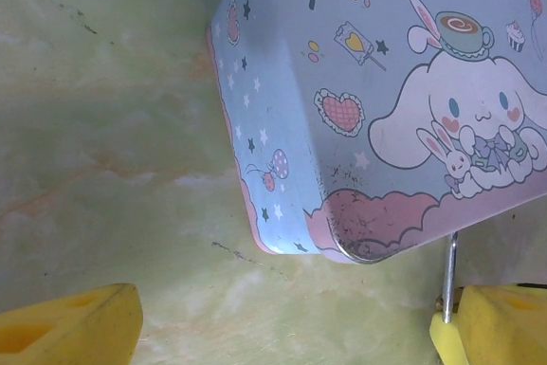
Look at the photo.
up/down move to align with the thin silver rod (tool frame): down 9.3 cm
the thin silver rod sideways distance from gripper: right 8.1 cm
